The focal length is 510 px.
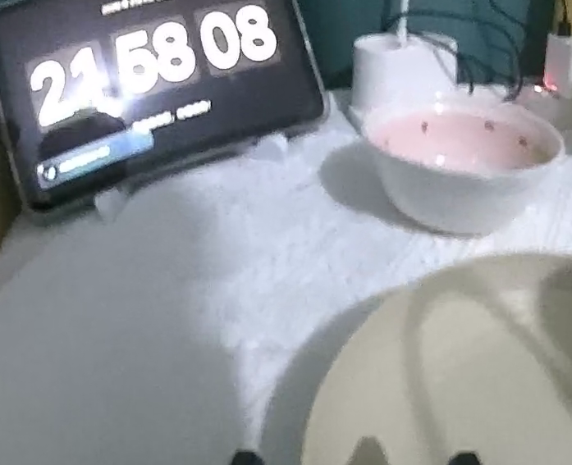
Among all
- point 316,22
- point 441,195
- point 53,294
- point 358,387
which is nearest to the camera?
point 358,387

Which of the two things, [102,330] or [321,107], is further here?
[321,107]

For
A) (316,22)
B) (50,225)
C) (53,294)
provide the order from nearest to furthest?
(53,294), (50,225), (316,22)

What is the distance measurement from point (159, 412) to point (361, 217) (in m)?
0.169

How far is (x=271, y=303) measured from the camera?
0.254 metres

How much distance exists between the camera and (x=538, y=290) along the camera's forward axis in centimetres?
19.1

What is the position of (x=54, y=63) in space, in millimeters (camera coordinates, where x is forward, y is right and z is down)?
(334, -173, -133)

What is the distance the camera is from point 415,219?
0.925 ft

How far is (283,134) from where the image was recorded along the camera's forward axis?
0.398m

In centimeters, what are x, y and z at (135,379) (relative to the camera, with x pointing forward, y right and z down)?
(22.3, -7.2, 6.6)

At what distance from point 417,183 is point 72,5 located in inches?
11.47

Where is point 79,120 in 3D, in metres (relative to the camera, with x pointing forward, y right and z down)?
(0.343, -0.151, -0.088)

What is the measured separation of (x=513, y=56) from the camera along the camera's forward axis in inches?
18.27

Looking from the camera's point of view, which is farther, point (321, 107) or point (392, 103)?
point (321, 107)

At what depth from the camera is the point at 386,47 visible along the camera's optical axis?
413mm

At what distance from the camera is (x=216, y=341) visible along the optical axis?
23.6 centimetres

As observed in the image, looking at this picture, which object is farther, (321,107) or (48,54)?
(321,107)

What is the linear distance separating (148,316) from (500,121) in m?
0.252

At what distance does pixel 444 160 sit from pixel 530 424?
0.693 feet

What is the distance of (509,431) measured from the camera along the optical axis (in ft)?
0.522

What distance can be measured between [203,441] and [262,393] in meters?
0.033

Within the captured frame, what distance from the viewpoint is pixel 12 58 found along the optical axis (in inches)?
12.72

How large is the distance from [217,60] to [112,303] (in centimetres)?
20.5
